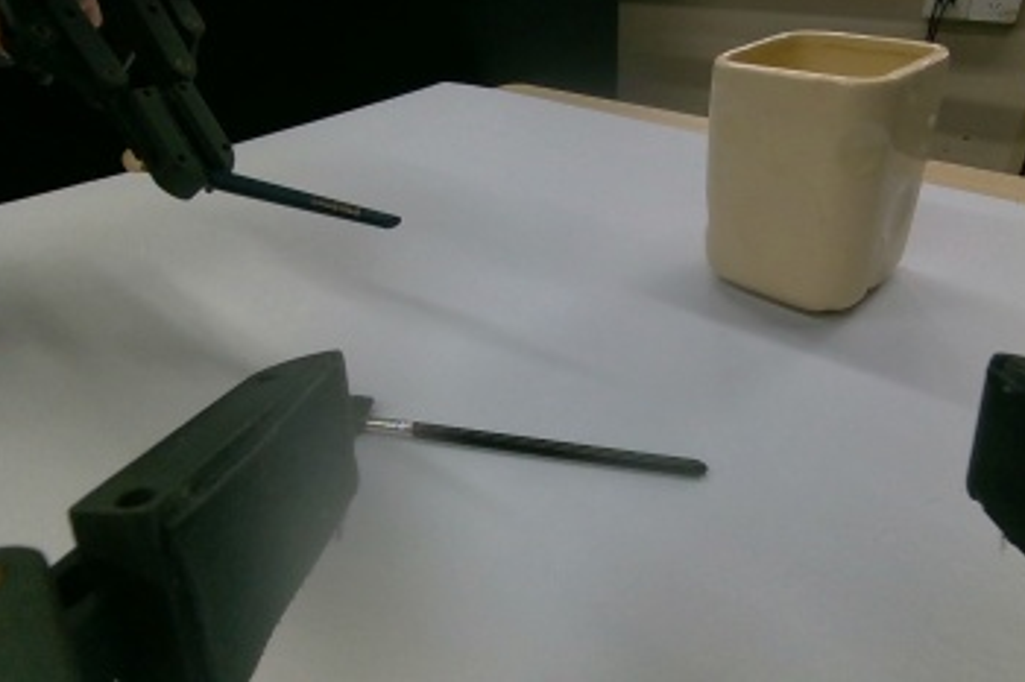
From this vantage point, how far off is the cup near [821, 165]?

26 centimeters

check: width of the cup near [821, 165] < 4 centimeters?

No

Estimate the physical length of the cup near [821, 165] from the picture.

14 centimeters

